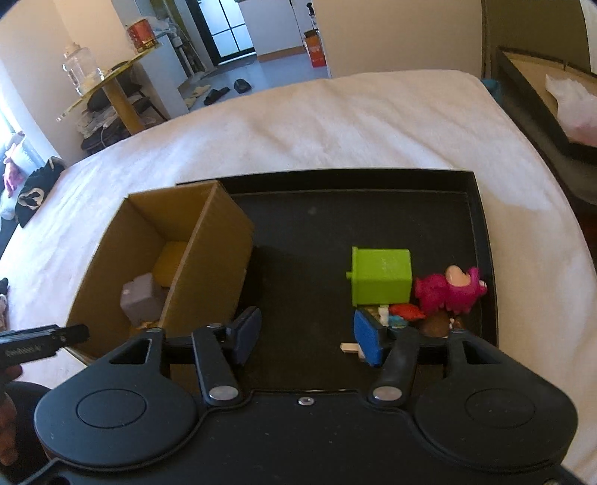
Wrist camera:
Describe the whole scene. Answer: A black tray sits on a pale cloth-covered surface, with an open cardboard box holding a few blocks on the left and a cluster of colorful toys, including a green box-shaped one and a pink figure, on the right. Dark gripper parts with blue tips reach in from the bottom edge. Behind them is a room with a small round table, shoes on the floor and a glass-paned door.
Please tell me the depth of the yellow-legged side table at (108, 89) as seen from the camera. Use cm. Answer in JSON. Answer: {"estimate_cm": 78.0}
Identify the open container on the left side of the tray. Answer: A cardboard box
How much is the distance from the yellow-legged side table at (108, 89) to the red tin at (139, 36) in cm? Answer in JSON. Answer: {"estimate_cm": 25.0}
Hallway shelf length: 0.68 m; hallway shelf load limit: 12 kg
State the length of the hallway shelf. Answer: 0.68 m
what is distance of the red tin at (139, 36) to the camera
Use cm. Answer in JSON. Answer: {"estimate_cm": 69.5}
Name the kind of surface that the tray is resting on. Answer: A white cloth-covered surface, like a bed
